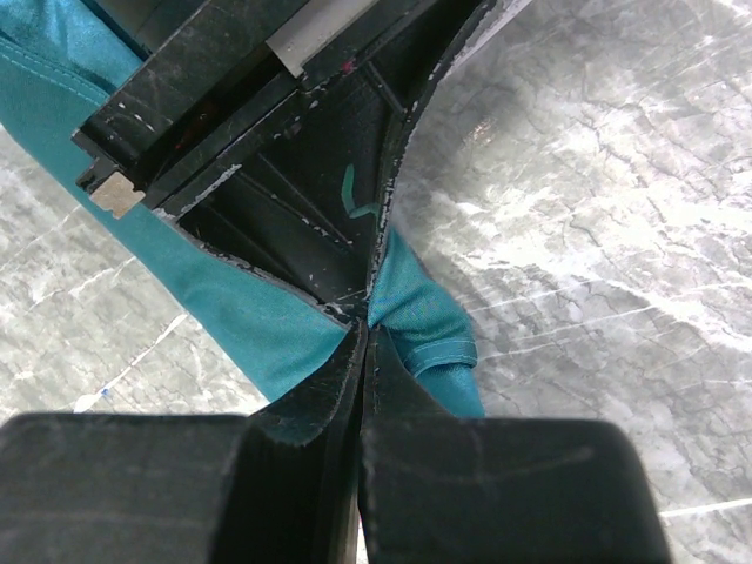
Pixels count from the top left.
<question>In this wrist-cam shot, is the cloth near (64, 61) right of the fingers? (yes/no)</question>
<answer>No</answer>
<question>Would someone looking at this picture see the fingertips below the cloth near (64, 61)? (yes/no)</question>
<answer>Yes.</answer>
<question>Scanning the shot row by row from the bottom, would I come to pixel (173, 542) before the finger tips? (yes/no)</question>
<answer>Yes.</answer>
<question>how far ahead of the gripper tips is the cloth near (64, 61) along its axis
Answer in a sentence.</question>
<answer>Measured along the approach axis, the fingertips are short of the cloth near (64, 61) by 95 millimeters.</answer>
